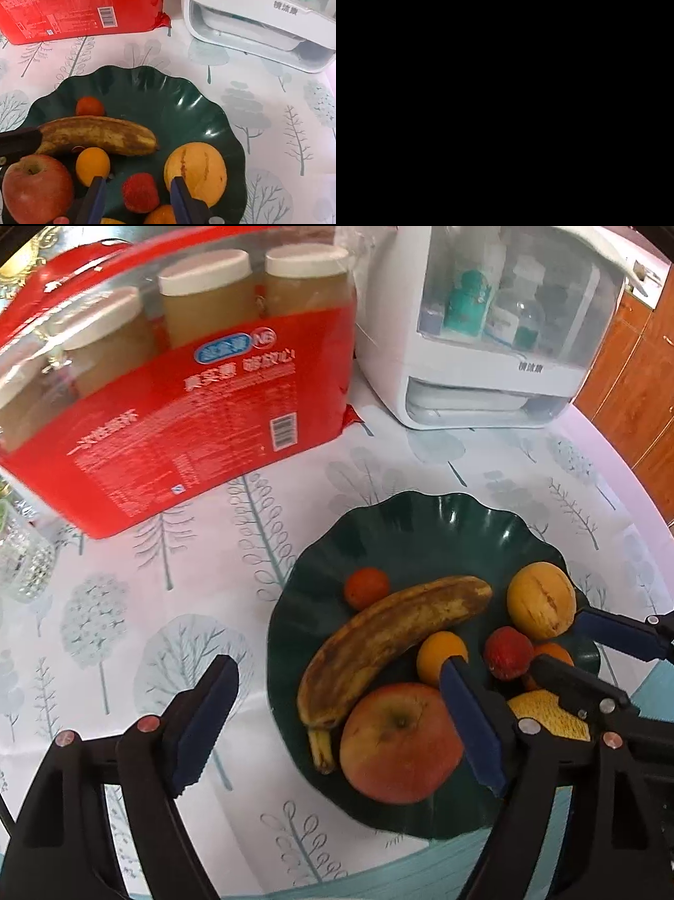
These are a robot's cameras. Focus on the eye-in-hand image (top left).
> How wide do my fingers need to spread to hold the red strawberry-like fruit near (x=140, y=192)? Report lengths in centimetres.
2.8 cm.
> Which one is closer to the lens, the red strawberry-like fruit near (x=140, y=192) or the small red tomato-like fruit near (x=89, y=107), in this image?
The red strawberry-like fruit.
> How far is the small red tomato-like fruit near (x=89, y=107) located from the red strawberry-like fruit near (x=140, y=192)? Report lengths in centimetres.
10.0 cm.
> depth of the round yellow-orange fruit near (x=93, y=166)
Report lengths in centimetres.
16.7 cm.
